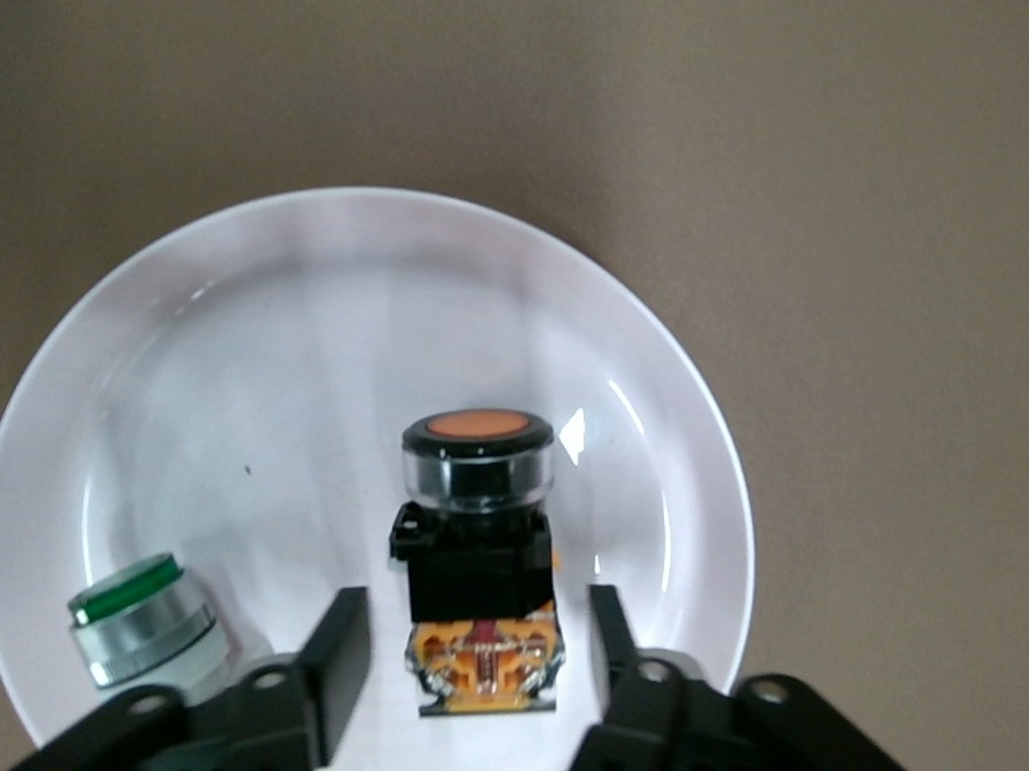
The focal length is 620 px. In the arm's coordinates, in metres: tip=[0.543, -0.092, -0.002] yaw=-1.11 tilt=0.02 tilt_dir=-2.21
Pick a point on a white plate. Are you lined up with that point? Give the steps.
White plate: pixel (213, 413)
Spot straight below the gripper: (477, 614)
Gap right in the image ~ -0.066 m
Gap up in the image ~ 0.054 m
Image right, in the arm's axes = (cos(yaw), sin(yaw)) = (cos(-1.11), sin(-1.11)) = (0.445, -0.896)
Image up, in the arm's axes = (-sin(yaw), cos(yaw)) = (0.896, 0.445)
Move = gap right * image right + gap up * image up = -0.066 * (0.445, -0.896) + 0.054 * (0.896, 0.445) = (0.019, 0.083) m
Target = tip + move = (0.543, -0.092) + (0.019, 0.083) = (0.562, -0.009) m
Distance to move = sqrt(0.019**2 + 0.083**2) = 0.085 m
Lined up (within 0.02 m)? 0.085 >= 0.02, so no
